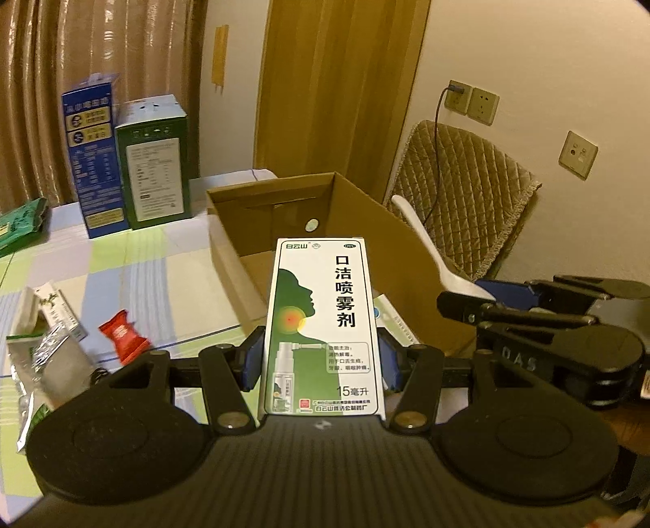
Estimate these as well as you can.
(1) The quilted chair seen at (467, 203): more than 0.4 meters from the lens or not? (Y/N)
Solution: Y
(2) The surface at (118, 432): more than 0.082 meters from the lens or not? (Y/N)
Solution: N
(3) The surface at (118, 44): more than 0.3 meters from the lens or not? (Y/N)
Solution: Y
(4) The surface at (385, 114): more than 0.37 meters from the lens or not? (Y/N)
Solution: Y
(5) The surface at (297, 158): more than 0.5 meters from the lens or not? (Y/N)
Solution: Y
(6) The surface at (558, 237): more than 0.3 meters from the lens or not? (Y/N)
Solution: Y
